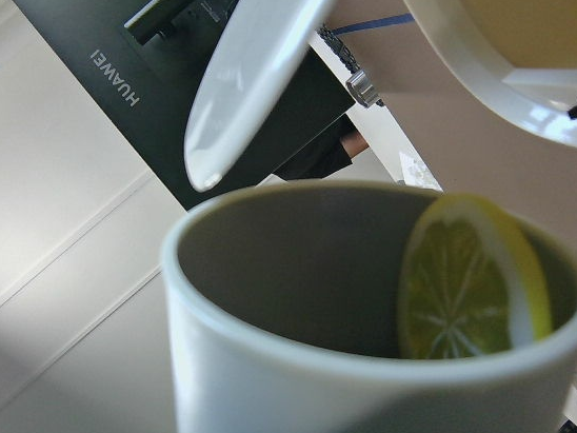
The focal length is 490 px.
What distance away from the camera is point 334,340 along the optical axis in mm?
139

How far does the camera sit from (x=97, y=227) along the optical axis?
2.56 metres

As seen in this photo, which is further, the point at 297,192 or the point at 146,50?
the point at 146,50

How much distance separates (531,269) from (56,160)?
2.63 m

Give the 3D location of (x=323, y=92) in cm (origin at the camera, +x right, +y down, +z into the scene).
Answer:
(5.6, -19.8, 77.1)

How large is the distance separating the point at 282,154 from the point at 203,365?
69.3 cm

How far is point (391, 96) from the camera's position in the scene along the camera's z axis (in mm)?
716

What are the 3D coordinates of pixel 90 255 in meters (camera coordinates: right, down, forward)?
(-1.045, 0.205, 2.589)

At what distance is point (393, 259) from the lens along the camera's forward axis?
0.13 metres

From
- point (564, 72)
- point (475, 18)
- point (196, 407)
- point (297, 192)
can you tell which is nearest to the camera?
point (196, 407)

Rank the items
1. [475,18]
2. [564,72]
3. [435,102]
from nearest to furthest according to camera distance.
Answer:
[564,72] < [475,18] < [435,102]

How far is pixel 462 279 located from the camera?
0.352ft

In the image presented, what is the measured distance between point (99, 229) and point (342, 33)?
85.62 inches

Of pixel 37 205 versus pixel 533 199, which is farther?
pixel 37 205

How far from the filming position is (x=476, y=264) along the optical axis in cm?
10.5

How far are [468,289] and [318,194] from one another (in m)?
0.05

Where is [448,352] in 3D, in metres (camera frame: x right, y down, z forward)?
(0.036, 0.031, 0.110)

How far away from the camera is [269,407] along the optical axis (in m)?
0.08

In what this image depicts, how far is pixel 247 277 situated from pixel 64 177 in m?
2.59

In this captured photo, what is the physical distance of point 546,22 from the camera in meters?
0.18

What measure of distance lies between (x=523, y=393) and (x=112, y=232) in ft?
8.83

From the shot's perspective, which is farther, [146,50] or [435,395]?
[146,50]

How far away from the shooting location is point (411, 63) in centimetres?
57.8
